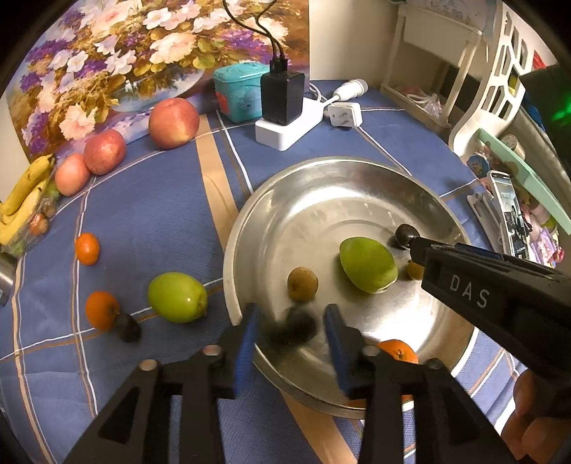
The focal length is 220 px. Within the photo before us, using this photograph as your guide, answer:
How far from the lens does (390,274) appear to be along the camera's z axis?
0.496 feet

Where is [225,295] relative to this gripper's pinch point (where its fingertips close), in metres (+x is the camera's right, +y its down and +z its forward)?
(-0.042, -0.005, 0.010)

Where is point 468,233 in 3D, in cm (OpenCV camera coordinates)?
(23.3, -2.2, 21.3)

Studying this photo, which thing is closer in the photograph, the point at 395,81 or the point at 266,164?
the point at 266,164

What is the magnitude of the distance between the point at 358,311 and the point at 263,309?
7.8 centimetres

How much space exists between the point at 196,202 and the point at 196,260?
0.065 metres

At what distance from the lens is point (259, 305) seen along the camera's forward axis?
159 mm

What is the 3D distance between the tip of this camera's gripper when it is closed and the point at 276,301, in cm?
4.0

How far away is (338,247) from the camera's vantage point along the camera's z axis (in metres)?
0.197

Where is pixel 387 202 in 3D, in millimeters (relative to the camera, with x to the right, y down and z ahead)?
(107, -52, 218)

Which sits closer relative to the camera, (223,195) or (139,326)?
(139,326)

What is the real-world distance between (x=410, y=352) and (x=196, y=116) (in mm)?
363

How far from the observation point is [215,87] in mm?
282

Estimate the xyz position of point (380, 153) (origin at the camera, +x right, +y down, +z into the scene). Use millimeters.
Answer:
(129, -138, 267)

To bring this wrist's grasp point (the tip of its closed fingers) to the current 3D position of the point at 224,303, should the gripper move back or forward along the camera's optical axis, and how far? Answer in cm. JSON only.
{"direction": "forward", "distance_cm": 3.8}

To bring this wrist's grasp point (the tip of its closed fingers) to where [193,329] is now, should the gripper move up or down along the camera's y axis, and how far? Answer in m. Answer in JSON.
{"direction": "down", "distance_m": 0.028}

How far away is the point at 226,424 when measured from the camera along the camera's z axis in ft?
0.405

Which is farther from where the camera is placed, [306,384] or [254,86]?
[254,86]

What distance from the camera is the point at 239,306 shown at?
13.9 cm

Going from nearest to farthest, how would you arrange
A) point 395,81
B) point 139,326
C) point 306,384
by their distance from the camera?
point 306,384
point 139,326
point 395,81

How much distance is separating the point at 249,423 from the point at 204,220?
184 millimetres

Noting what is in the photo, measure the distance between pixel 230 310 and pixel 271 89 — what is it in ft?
0.757

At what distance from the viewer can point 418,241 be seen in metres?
0.136

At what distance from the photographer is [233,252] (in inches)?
6.12

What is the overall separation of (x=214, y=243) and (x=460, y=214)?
1.001ft

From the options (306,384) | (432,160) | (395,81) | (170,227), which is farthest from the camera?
(395,81)

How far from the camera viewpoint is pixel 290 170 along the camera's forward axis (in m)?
0.194
